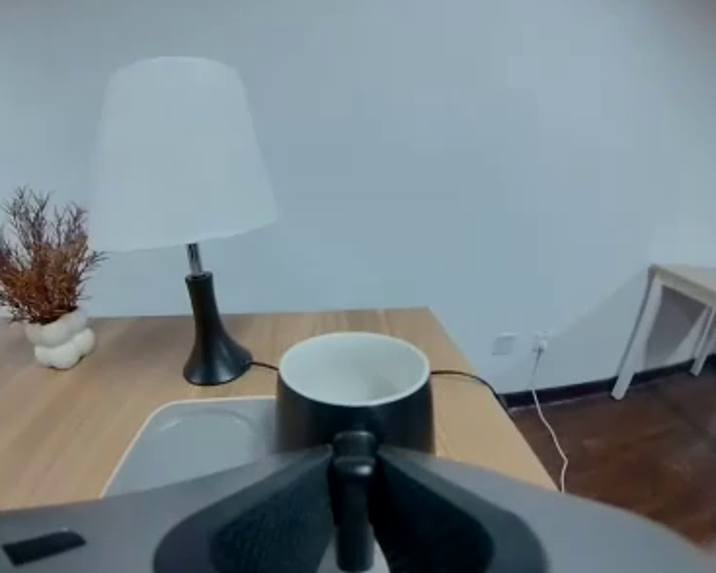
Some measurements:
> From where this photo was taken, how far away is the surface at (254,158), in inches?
Roughly 10.6in
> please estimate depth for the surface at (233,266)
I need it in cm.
Roughly 100.5cm
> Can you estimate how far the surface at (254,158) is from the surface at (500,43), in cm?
Roughly 101.7cm
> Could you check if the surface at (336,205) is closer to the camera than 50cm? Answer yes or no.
No
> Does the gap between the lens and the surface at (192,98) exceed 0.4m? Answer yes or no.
No
